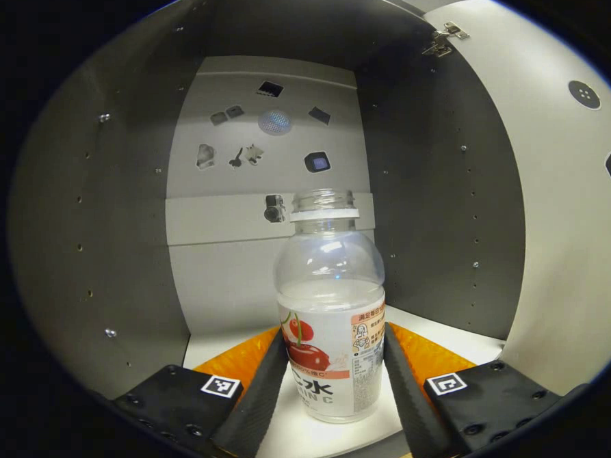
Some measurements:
> In this image, is pixel <399, 225> over 0.6 m away from the camera?
no
> Determine whether the bottle seen at <332, 307> is positioned at a distance of less than 0.054 m from the camera.
no
> From this vantage point, how far off is pixel <202, 279> in meters? Reply in plain English.
From the viewpoint of this photo, pixel <202, 279> is 0.286 m away.
